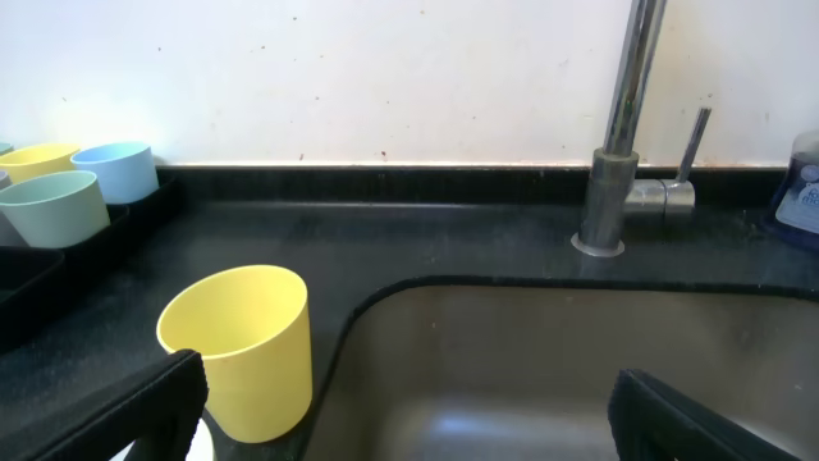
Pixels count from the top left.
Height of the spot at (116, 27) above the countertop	20.0 cm
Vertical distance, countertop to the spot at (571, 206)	0.0 cm
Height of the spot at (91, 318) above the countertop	0.0 cm
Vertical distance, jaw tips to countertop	14.9 cm
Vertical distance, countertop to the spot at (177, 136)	8.0 cm
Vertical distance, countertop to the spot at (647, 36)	18.6 cm
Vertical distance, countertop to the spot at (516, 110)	10.5 cm
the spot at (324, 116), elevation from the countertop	10.0 cm
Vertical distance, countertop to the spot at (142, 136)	8.1 cm
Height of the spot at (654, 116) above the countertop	9.4 cm
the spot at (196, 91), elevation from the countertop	13.2 cm
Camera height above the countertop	22.9 cm
